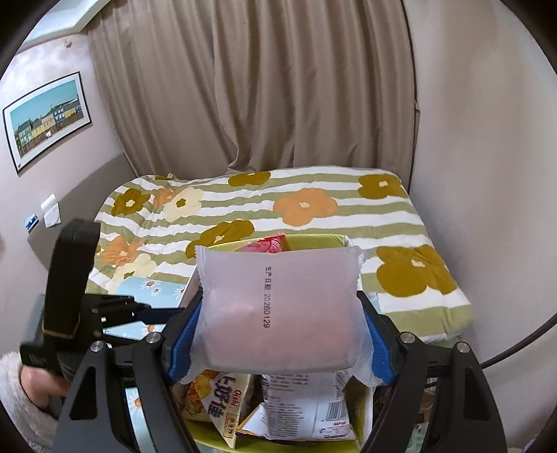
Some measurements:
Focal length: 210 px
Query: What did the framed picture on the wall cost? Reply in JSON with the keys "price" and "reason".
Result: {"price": null, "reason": "The photo doesn't show what the picture cost, so I can't tell."}
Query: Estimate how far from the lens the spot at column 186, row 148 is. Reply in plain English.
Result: Around 141.1 centimetres.
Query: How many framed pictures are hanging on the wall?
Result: One
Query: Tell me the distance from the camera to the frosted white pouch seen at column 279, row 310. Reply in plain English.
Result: It's roughly 9.5 centimetres from the lens.
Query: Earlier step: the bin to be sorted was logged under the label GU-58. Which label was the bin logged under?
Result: GU-58
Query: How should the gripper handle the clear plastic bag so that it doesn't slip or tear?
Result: Grip it gently but firmly, since thin plastic can slip, crumple or tear.
